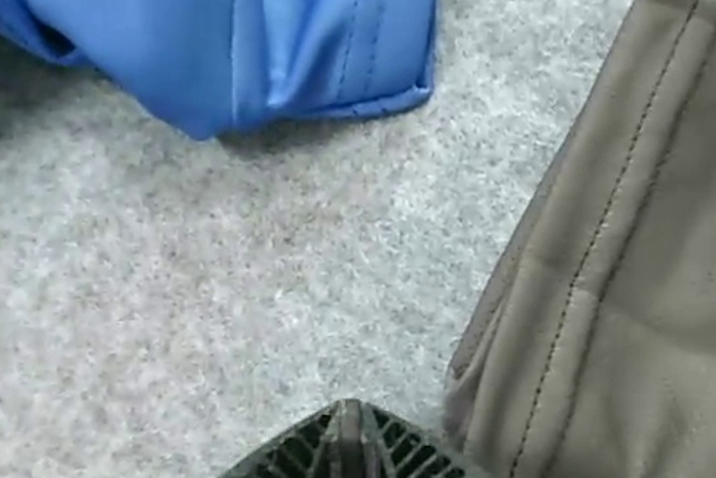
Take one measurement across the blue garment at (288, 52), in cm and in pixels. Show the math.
Physical size ≈ 8.7 cm
Edge pixels: (28, 52), (432, 52)
Apparent size = 432 - 28 = 404 px
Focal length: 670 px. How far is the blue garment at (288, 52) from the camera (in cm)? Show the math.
Distance from the camera = focal length * physical size / apparent size = 670 * 8.7 / 404 = 14.4 cm
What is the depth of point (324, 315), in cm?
14.5
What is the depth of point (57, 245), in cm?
15.5
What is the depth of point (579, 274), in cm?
12.9
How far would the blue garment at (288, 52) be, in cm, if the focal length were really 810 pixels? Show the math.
Distance from the camera = focal length * physical size / apparent size = 810 * 8.7 / 404 = 17.4 cm
